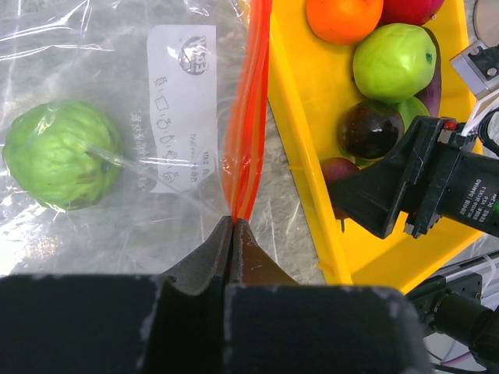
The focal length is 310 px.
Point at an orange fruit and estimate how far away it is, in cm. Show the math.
Pixel: (341, 22)
Edge pixels: (309, 22), (378, 22)
Size in the image = 378 - 309 = 69 px
Physical size ≈ 6.8 cm
Distance = focal length · physical size / size in the image = 310 · 6.8 / 69 = 30.6 cm
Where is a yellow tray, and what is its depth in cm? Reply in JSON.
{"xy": [313, 89], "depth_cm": 33.4}
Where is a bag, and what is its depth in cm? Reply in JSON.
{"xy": [132, 121], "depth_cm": 26.7}
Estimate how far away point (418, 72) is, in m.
0.297
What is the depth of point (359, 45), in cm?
32.5
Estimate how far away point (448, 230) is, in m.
0.416
